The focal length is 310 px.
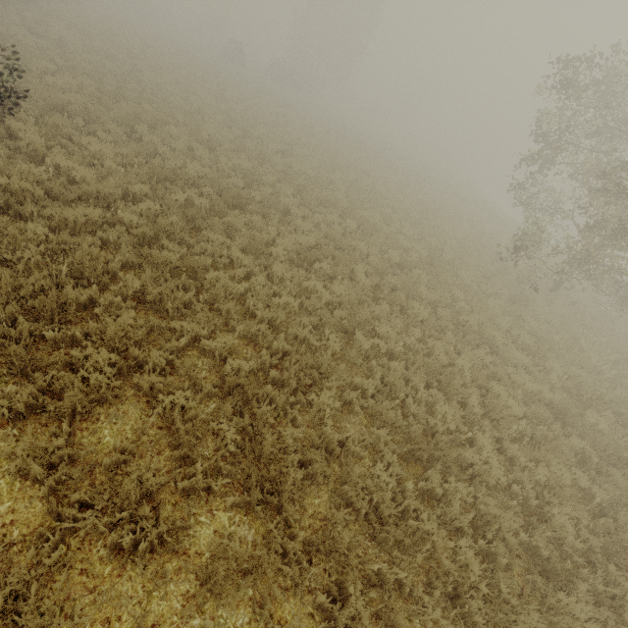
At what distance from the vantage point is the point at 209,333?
19.0 feet

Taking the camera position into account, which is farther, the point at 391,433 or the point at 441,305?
the point at 441,305

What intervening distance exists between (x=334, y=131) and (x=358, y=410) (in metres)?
29.1

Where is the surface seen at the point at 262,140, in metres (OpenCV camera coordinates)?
(-2.87, -9.65, 17.50)

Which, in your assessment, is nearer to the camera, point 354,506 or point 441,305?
point 354,506

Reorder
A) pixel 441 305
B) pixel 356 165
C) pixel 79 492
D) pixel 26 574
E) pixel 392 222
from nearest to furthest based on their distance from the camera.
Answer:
pixel 26 574 → pixel 79 492 → pixel 441 305 → pixel 392 222 → pixel 356 165

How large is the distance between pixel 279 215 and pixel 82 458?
9.13 m

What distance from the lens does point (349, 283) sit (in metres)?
8.77

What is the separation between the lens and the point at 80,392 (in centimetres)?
386

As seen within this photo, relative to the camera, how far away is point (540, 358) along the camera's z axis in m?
10.5

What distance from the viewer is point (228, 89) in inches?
922

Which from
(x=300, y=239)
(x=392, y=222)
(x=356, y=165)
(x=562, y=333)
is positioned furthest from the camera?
(x=356, y=165)

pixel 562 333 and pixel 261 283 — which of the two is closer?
pixel 261 283

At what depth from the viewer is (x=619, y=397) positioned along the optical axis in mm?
10047

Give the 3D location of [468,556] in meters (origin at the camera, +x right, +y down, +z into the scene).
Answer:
(2.05, 3.22, 4.17)

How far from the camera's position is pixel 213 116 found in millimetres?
16891

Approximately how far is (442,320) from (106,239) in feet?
29.6

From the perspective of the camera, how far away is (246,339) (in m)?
6.30

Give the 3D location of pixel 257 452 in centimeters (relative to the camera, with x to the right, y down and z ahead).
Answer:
(-76, 188, 425)

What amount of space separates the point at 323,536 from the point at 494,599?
2548 millimetres
